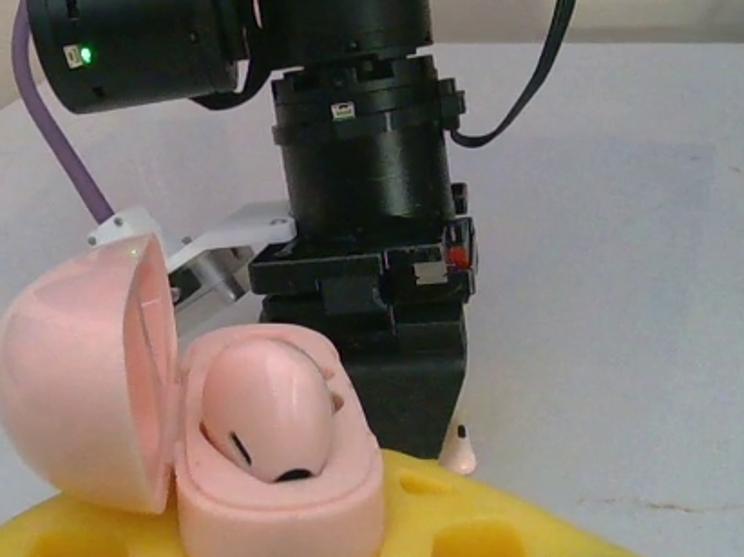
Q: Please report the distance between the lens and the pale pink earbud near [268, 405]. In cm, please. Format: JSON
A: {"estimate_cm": 7.0}
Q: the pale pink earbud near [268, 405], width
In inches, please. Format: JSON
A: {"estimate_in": 0.5}
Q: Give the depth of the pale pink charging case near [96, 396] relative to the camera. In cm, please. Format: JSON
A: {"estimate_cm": 6.5}
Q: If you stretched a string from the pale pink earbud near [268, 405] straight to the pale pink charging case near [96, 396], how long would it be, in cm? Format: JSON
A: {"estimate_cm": 1.7}
